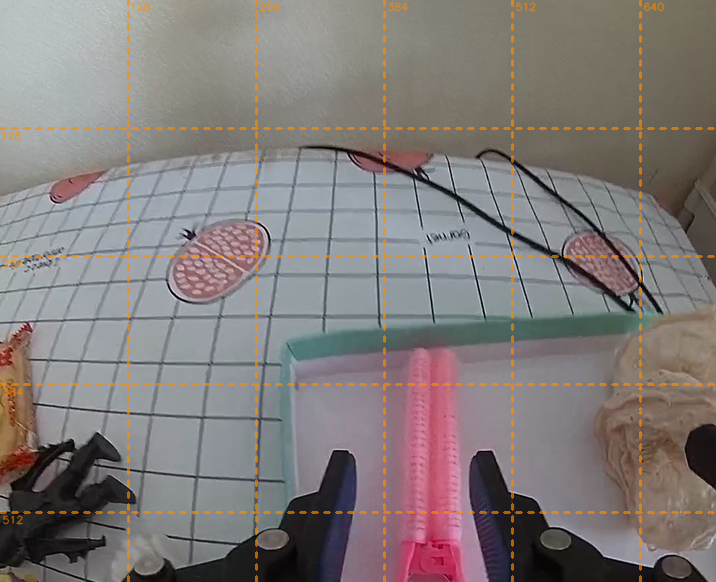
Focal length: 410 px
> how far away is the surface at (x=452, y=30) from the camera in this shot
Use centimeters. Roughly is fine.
Somewhere near 30 cm.
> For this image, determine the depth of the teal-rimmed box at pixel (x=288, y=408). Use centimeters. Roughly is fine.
Roughly 16 cm.
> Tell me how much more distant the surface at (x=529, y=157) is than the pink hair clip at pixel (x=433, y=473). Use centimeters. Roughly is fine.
Just about 25 cm.
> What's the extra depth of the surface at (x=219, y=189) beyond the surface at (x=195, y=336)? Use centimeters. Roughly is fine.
Roughly 8 cm.
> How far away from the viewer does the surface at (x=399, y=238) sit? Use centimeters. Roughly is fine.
Approximately 26 cm.
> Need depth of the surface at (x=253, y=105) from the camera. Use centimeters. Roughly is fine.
It's 37 cm away.
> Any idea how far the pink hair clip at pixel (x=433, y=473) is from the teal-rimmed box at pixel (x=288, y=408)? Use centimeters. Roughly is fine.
About 6 cm.
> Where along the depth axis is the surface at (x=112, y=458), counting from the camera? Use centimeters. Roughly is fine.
Its depth is about 16 cm.
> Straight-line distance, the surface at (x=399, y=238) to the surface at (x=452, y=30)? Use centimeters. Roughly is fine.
21 cm
